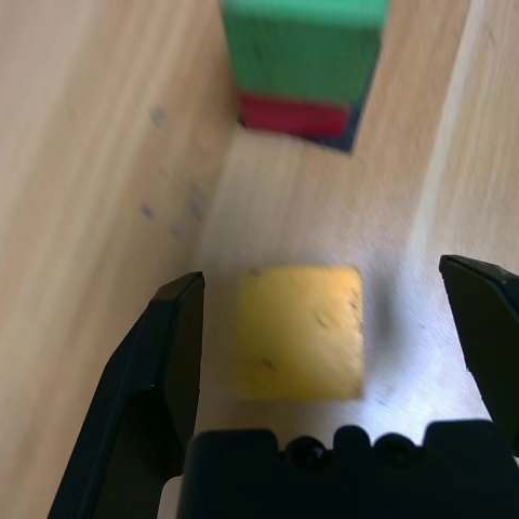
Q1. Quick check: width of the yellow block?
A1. The yellow block: about 3.8 cm.

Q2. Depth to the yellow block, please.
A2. Looks like 13.2 cm.

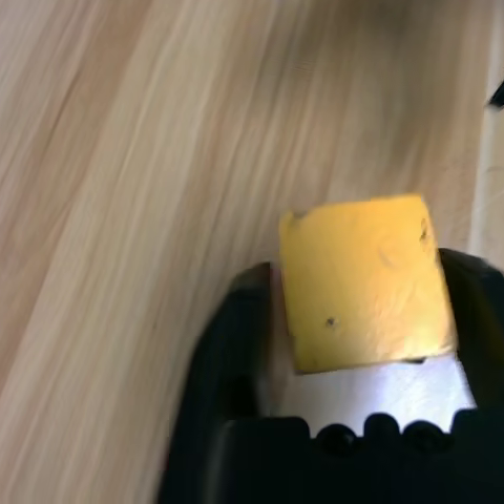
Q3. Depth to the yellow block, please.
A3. Looks like 10.2 cm.

